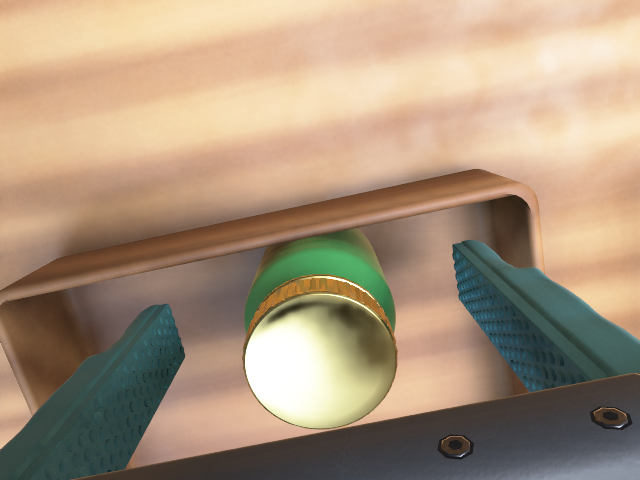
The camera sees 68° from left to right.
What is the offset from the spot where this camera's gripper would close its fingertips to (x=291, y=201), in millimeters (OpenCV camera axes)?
(-12, -43, 42)

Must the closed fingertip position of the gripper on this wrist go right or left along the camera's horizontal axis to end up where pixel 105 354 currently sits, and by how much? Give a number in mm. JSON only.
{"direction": "left", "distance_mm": 64}

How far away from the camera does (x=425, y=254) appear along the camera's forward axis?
228 mm

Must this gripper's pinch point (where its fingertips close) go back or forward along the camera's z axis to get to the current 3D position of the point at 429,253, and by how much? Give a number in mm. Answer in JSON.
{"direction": "forward", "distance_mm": 44}

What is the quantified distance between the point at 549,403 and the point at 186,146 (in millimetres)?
191

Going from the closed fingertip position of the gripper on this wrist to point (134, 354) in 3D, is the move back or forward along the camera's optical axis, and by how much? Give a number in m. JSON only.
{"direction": "back", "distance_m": 0.036}

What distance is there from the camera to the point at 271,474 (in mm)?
66

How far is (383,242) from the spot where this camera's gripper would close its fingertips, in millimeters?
58

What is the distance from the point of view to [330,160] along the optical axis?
8.71 inches

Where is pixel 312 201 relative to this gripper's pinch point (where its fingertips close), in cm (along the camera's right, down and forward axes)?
(-0.2, -4.3, 4.2)

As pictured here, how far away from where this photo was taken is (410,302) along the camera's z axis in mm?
235

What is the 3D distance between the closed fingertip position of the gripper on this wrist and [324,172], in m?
0.068

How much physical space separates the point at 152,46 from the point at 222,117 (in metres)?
0.042

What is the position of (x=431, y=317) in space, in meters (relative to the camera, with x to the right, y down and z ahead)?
(0.056, 0.039, 0.237)

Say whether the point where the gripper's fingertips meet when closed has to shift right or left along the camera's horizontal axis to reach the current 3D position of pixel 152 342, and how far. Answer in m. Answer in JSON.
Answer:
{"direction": "left", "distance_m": 0.055}

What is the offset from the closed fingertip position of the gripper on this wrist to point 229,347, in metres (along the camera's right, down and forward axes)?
(-0.044, 0.031, 0.057)

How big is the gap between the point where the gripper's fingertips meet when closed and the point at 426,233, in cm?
7.3

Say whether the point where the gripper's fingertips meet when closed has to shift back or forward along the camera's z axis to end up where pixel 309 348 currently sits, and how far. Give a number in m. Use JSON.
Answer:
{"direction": "back", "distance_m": 0.042}

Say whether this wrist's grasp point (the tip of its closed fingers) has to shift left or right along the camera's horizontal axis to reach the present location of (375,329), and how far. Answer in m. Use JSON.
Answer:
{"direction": "right", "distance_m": 0.019}

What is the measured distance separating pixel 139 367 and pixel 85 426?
0.111 feet
